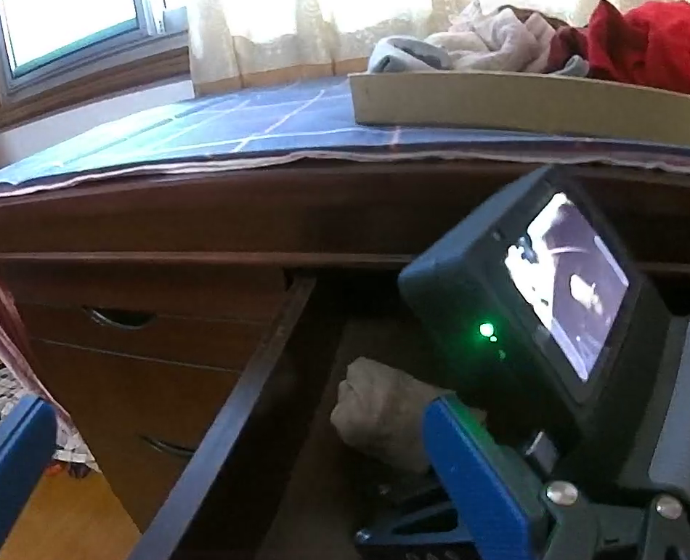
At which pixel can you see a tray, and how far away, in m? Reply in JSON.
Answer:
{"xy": [577, 114], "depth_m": 0.208}

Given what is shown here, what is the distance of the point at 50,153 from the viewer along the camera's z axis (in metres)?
0.371

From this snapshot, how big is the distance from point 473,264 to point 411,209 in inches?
3.69

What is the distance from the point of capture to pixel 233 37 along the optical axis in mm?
701

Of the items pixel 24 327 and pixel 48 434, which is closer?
pixel 48 434

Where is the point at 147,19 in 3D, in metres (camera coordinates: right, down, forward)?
(-0.398, -0.573, 0.776)

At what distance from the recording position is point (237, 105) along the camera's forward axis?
1.506ft

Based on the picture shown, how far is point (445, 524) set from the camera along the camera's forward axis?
0.146 metres

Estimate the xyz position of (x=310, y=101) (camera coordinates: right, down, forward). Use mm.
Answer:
(-27, -170, 401)

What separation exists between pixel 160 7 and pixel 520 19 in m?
0.852

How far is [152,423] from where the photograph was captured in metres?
0.384

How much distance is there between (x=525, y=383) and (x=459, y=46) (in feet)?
0.854

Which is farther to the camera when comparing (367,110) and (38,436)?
(367,110)

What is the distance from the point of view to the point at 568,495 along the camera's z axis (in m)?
0.075

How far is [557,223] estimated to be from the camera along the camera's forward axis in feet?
0.435

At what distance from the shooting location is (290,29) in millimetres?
673

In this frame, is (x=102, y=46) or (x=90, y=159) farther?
(x=102, y=46)

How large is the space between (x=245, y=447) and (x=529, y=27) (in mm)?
294
